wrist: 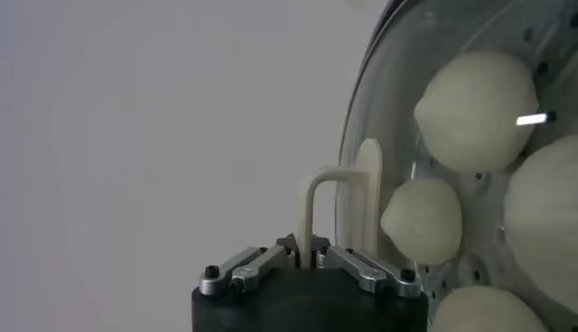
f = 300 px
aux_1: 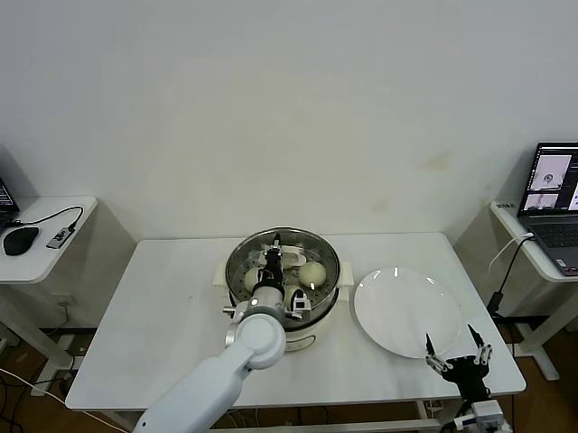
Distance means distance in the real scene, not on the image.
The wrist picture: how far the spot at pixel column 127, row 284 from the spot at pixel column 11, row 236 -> 200 millimetres.
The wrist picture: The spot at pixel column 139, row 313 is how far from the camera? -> 489 millimetres.
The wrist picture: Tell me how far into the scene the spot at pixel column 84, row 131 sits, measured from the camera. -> 484 millimetres.
